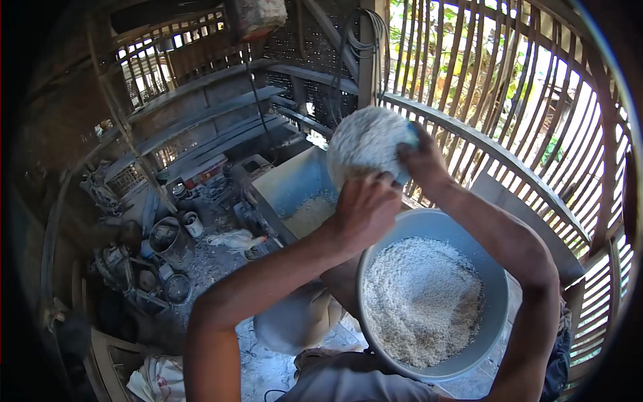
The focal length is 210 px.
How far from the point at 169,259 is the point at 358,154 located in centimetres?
160.0

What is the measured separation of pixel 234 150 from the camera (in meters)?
2.330

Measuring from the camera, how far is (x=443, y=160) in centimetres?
25.9

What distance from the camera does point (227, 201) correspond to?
1.861 metres

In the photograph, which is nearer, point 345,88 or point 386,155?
point 386,155

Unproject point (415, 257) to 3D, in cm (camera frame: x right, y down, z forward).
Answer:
(27.5, 17.6, 54.5)

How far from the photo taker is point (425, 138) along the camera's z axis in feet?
0.914

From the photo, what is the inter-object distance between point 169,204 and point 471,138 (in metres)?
2.015

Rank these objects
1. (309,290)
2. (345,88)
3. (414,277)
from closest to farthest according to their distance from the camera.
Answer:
1. (414,277)
2. (309,290)
3. (345,88)

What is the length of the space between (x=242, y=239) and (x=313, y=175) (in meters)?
0.900

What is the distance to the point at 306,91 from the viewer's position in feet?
4.586

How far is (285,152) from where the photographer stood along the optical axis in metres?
1.433

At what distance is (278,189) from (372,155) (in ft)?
1.008

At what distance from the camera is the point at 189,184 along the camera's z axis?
151.3 centimetres

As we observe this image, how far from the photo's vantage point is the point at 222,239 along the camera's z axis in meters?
1.291

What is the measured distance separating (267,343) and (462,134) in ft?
4.535

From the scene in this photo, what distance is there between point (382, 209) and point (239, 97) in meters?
1.802

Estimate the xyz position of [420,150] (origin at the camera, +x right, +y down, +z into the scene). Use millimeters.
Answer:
(142, -70, 270)

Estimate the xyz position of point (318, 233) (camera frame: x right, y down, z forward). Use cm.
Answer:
(-0.5, 4.6, 26.5)

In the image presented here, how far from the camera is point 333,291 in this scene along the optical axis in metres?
0.510

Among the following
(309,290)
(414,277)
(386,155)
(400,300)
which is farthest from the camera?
(309,290)

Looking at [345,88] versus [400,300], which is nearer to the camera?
[400,300]

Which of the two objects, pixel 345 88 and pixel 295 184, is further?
pixel 345 88
